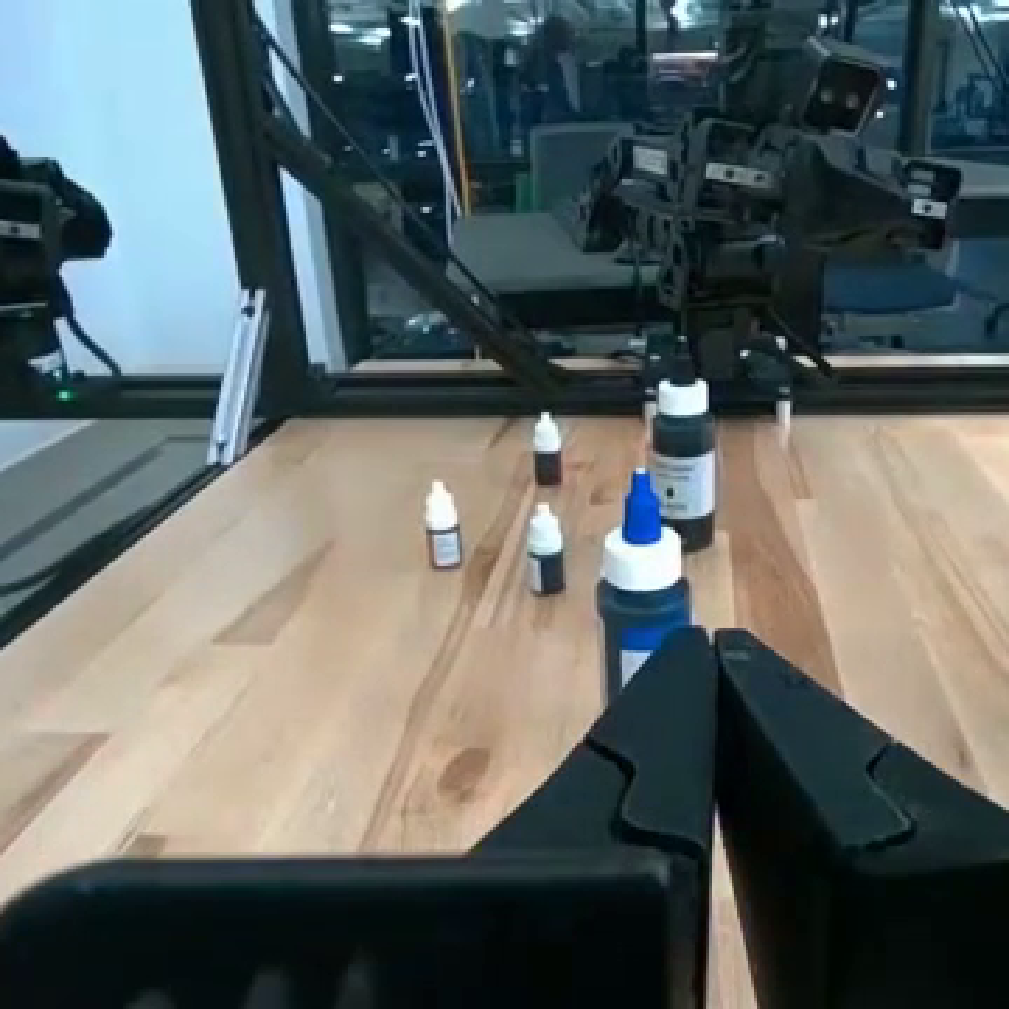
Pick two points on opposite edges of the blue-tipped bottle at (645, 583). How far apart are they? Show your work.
Actual size ≈ 3.1 cm
Edge pixels: (599, 587), (686, 581)
Size in pixels = √((686 - 599)² + (587 - 581)²) = 87 px
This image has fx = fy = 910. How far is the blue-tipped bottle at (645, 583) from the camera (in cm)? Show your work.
Depth = focal length × actual size / size in pixels = 910 × 3.1 / 87 = 32.4 cm
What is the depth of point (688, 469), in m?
0.503
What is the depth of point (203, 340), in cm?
359.8
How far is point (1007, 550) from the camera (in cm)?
51.6
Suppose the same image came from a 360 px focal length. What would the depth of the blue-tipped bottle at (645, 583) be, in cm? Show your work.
Depth = focal length × actual size / size in pixels = 360 × 3.1 / 87 = 12.8 cm
